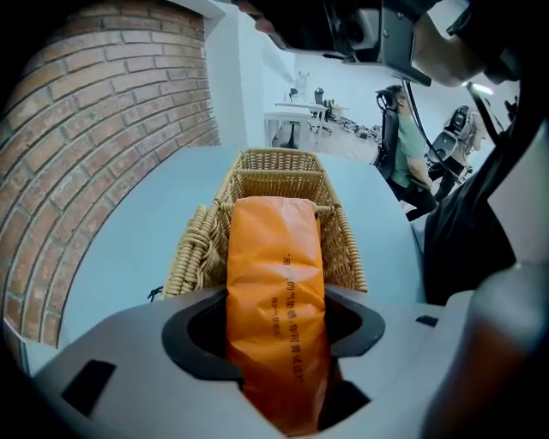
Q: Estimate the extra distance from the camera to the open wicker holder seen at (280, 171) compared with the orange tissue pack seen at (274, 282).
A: 0.078 metres
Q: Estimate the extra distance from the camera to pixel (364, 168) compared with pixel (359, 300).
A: 0.281 metres
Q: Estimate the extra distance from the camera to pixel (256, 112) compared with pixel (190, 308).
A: 0.685 metres
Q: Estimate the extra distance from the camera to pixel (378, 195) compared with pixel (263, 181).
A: 0.104 metres
